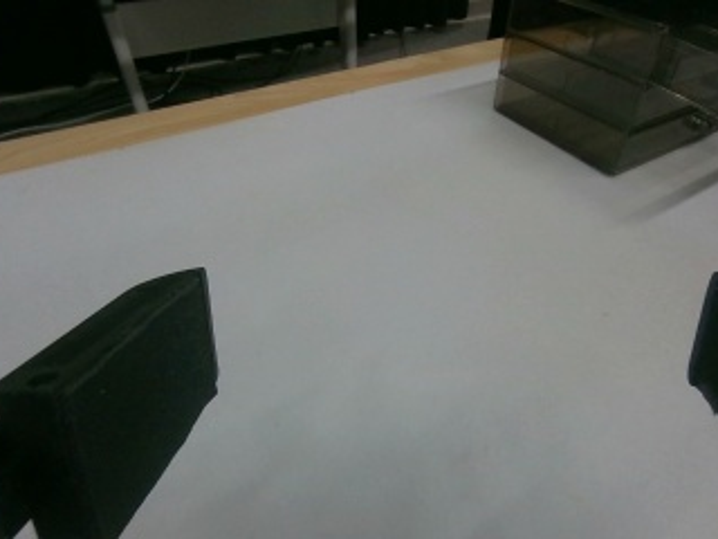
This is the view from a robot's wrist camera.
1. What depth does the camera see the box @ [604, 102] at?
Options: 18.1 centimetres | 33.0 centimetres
33.0 centimetres
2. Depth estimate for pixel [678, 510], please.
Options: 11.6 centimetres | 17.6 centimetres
17.6 centimetres
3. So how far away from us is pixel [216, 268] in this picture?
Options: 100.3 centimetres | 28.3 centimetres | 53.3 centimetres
28.3 centimetres
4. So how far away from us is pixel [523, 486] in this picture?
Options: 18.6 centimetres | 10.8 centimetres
18.6 centimetres
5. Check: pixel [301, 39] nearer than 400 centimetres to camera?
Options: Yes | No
Yes
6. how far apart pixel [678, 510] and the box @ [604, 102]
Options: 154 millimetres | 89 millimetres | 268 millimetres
268 millimetres
